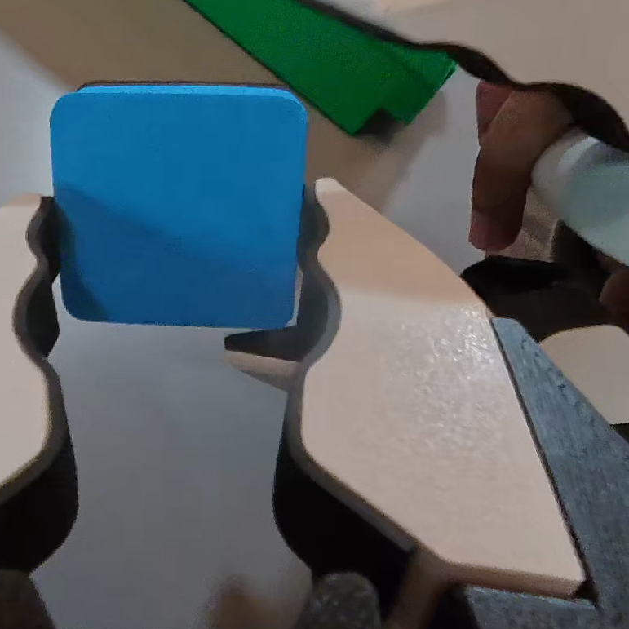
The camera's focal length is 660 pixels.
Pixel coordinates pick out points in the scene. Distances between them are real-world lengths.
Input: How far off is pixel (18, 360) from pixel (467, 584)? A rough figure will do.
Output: 6 centimetres
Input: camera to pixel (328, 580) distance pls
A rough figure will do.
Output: 7 centimetres
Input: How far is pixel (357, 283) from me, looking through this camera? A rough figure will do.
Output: 10 centimetres
